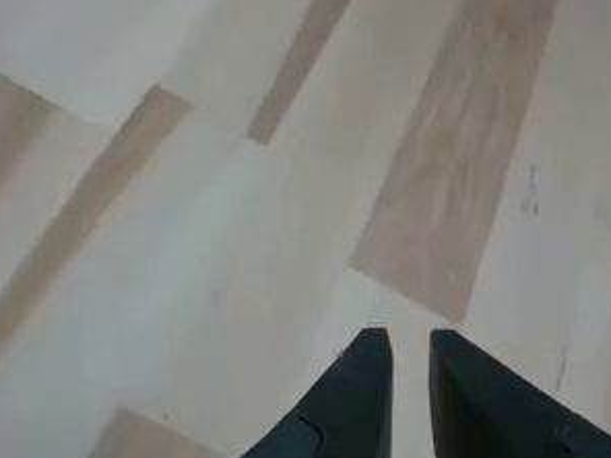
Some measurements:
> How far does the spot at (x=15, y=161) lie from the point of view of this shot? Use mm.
206 millimeters.
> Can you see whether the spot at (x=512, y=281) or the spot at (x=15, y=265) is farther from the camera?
The spot at (x=512, y=281).
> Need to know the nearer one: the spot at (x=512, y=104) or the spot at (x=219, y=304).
The spot at (x=219, y=304).
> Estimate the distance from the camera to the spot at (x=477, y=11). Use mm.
306 millimeters.
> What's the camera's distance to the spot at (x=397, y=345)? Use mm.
222 millimeters.
